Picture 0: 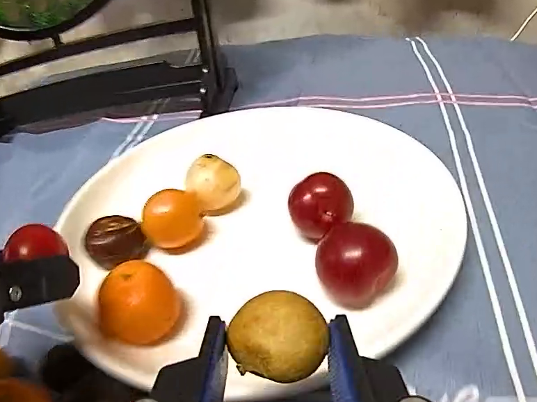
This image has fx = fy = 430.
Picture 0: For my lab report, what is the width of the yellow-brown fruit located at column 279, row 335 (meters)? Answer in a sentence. I'd put it at 0.027 m.
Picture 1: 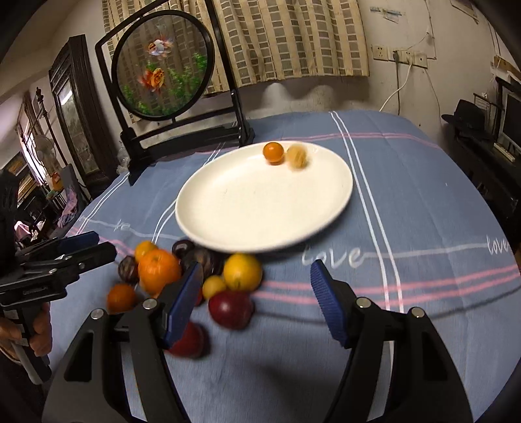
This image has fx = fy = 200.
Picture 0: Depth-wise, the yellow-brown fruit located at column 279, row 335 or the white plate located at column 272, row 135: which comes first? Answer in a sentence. The nearer one is the yellow-brown fruit.
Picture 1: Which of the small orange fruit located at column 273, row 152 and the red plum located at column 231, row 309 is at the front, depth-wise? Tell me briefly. Closer: the red plum
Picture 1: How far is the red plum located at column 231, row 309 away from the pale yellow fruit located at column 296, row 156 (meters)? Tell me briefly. Roughly 0.253 m.
